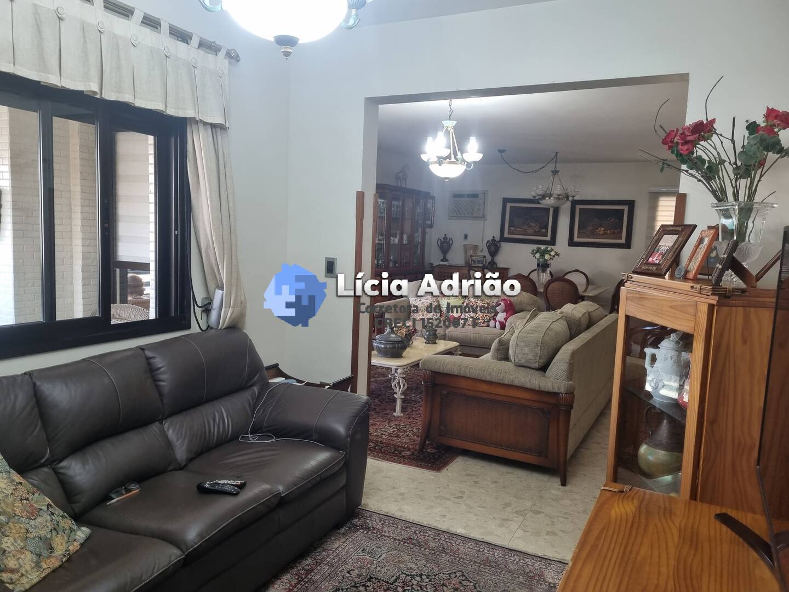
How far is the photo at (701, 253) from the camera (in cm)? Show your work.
Edges: (712, 227), (688, 279)
Physical size ~ 22.6 cm
Apparent size = sqrt((712 - 688)**2 + (279 - 227)**2) = 57 px
Focal length ~ 590 px
Depth = focal length * physical size / apparent size = 590 * 22.6 / 57 = 233.9 cm
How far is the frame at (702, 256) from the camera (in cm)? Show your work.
Edges: (713, 227), (687, 279)
Physical size ~ 22.9 cm
Apparent size = sqrt((713 - 687)**2 + (279 - 227)**2) = 58 px
Depth = focal length * physical size / apparent size = 590 * 22.9 / 58 = 232.9 cm
